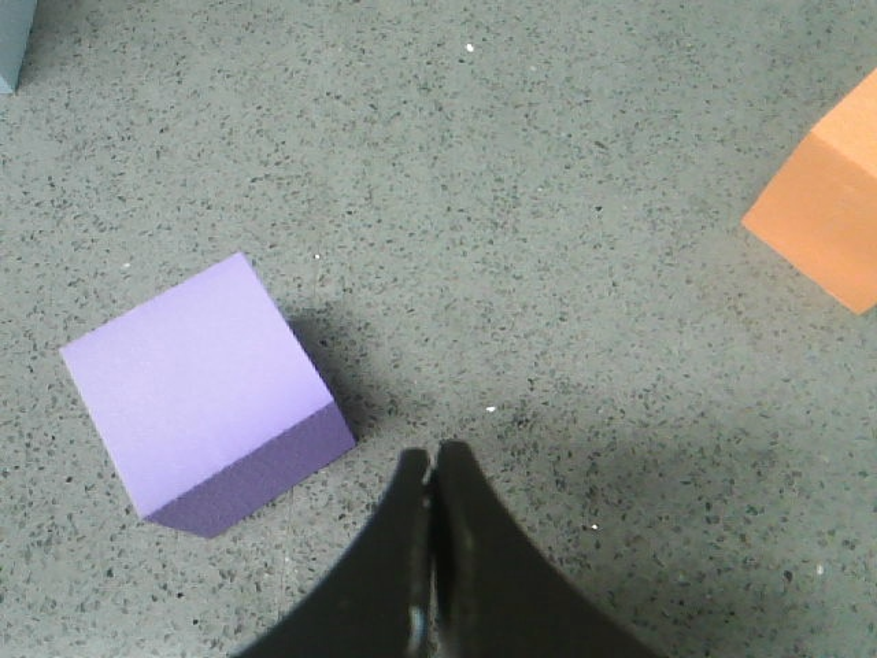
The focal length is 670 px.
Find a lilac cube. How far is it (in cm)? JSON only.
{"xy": [200, 391], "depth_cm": 19.8}
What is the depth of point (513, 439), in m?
0.25
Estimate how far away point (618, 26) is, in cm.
33.3
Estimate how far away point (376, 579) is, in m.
0.07
